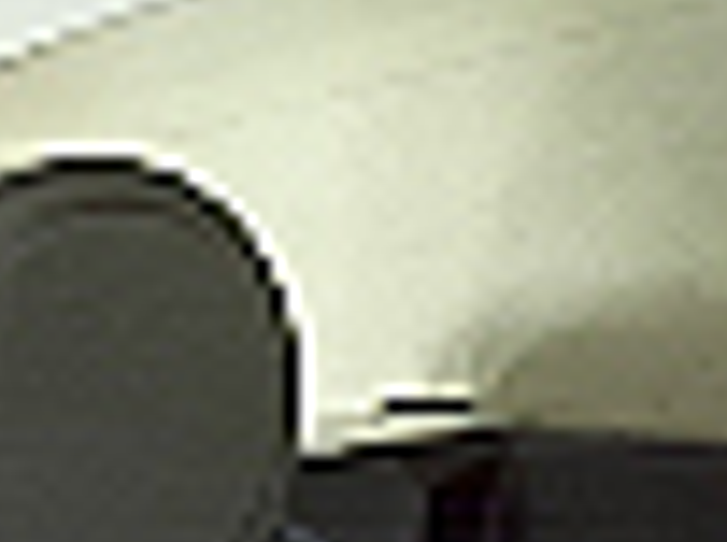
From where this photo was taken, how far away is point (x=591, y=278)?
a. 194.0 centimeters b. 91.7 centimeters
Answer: b. 91.7 centimeters
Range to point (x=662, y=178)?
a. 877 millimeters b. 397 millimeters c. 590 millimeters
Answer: a. 877 millimeters
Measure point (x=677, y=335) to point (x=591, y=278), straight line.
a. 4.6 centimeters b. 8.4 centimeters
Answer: b. 8.4 centimeters
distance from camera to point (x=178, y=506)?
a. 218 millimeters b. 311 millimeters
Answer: b. 311 millimeters
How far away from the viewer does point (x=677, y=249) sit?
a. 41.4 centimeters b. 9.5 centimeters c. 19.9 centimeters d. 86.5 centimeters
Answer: d. 86.5 centimeters
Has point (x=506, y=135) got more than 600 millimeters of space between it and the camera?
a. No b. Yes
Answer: b. Yes
